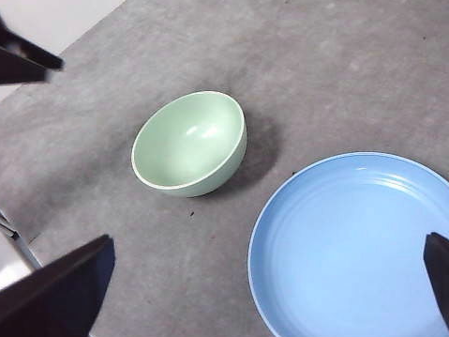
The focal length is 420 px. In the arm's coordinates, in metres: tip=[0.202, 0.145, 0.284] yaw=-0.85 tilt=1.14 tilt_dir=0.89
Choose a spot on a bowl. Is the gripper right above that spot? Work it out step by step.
Bowl: pixel (188, 145)
Spot straight below the gripper: below the image
Error right in the image ~ -0.185 m
Error up in the image ~ 0.291 m
Image right, in the arm's axes = (cos(yaw), sin(yaw)) = (cos(-0.85), sin(-0.85)) = (0.660, -0.751)
Image up, in the arm's axes = (-sin(yaw), cos(yaw)) = (0.751, 0.660)
Move = error right * image right + error up * image up = -0.185 * (0.660, -0.751) + 0.291 * (0.751, 0.660) = (0.096, 0.331) m
New position = tip + move = (0.202, 0.145) + (0.096, 0.331) = (0.298, 0.476) m
Length of the move = sqrt(0.096**2 + 0.331**2) = 0.345 m
Lined up (within 0.02 m)? 0.345 >= 0.02, so no
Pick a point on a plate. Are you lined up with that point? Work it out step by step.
Plate: pixel (366, 261)
Spot straight below the gripper: below the image
Error right in the image ~ 0.005 m
Error up in the image ~ 0.117 m
Image right, in the arm's axes = (cos(yaw), sin(yaw)) = (cos(-0.85), sin(-0.85)) = (0.660, -0.751)
Image up, in the arm's axes = (-sin(yaw), cos(yaw)) = (0.751, 0.660)
Move = error right * image right + error up * image up = 0.005 * (0.660, -0.751) + 0.117 * (0.751, 0.660) = (0.091, 0.073) m
New position = tip + move = (0.202, 0.145) + (0.091, 0.073) = (0.293, 0.218) m
Length of the move = sqrt(0.091**2 + 0.073**2) = 0.117 m
Lined up (within 0.02 m)? 0.117 >= 0.02, so no
